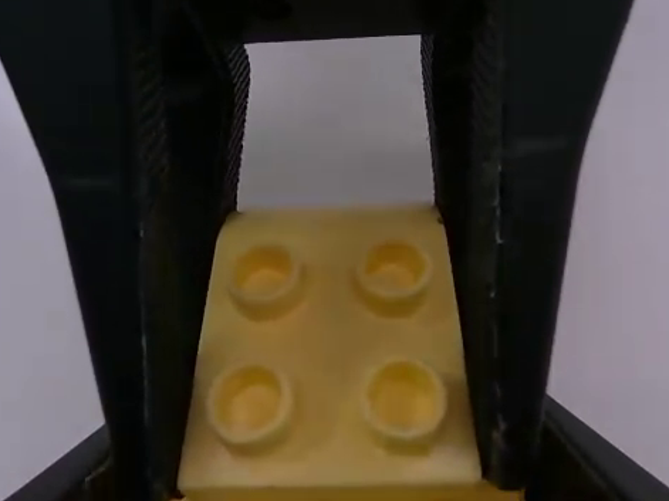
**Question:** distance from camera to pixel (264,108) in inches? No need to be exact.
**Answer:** 7 inches.

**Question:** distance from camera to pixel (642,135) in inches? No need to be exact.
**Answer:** 6 inches.

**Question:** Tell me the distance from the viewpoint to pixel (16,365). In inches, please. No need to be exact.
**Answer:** 5 inches.

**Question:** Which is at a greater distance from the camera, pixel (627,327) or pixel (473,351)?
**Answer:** Pixel (627,327).

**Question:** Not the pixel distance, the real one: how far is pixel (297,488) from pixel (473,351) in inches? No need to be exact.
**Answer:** 1 inch.

